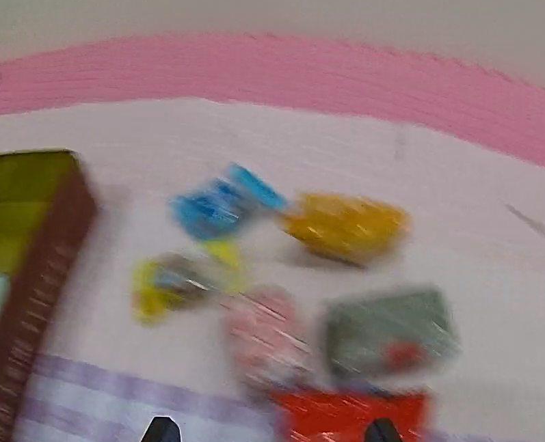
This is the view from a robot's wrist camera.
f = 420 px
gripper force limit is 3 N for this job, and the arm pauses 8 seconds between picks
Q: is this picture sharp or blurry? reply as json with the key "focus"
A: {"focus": "blurry"}
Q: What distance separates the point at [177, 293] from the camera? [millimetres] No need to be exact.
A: 207
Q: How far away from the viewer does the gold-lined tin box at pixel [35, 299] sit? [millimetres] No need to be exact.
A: 195
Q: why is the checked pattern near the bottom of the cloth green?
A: it's not green, it's purple and white
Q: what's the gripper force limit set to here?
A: the gripper force limit is 3 N.
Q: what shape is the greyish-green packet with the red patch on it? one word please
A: rectangular
